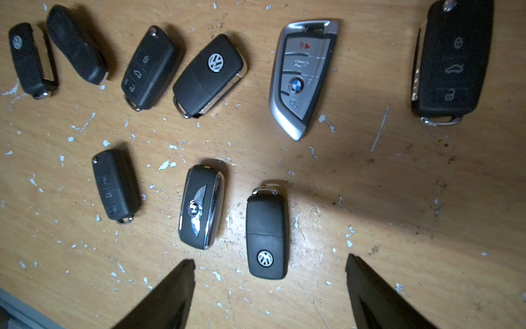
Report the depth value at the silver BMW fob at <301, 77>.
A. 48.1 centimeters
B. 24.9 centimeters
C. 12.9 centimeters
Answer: C
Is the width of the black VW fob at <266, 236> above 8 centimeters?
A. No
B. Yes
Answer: A
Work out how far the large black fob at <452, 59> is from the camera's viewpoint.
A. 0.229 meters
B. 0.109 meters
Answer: B
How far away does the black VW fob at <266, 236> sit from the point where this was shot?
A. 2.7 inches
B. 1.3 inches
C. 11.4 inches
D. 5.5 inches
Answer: D
